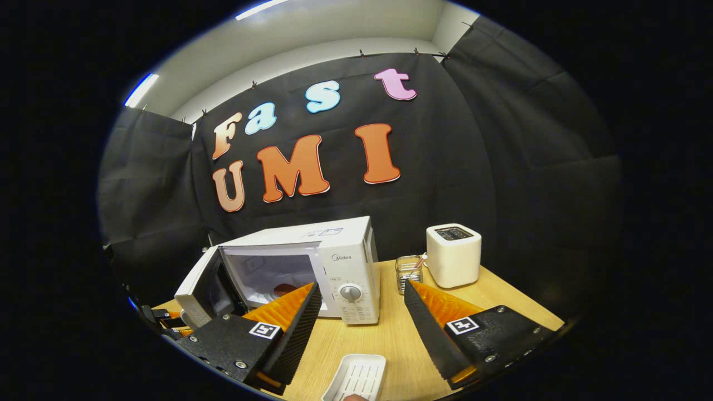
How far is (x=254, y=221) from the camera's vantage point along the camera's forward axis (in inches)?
29.46

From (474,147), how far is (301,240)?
2.588ft

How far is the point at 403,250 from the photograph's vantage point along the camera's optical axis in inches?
27.09

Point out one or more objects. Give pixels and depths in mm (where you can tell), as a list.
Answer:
- empty white dish [356,379]
- small clear holder [409,273]
- white toaster [453,253]: 357 mm
- white microwave [334,262]: 277 mm

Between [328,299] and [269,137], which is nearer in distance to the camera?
[328,299]

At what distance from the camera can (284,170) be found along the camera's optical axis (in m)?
0.709

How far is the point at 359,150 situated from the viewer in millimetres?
679

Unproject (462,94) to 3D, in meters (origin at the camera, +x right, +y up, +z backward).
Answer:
(0.534, 0.645, -0.613)

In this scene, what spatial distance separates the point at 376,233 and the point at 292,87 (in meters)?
0.938

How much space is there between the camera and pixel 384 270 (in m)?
0.593

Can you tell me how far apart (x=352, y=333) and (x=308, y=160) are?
2.279ft

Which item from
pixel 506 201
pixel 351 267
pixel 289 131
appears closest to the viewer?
pixel 351 267

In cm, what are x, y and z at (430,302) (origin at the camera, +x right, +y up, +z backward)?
(5.1, -7.8, -10.0)

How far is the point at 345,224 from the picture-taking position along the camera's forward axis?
44.0cm

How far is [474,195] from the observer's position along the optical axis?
63.7 cm

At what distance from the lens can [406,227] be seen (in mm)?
682

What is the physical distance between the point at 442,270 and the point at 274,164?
0.777 meters

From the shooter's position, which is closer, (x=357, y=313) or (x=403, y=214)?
(x=357, y=313)
